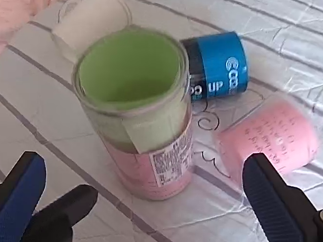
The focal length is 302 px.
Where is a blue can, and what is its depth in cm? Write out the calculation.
Location: (216, 66)
Endpoints: (211, 35), (222, 97)
Size in the image = sqrt((222 - 211)^2 + (97 - 35)^2) = 63 px
Physical size ≈ 6.1 cm
Distance = focal length * physical size / size in the image = 302 * 6.1 / 63 = 29.2 cm
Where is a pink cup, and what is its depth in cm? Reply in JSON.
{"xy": [270, 139], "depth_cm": 20.9}
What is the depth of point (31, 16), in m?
0.879
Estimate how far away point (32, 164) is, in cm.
10.2
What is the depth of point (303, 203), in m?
0.076
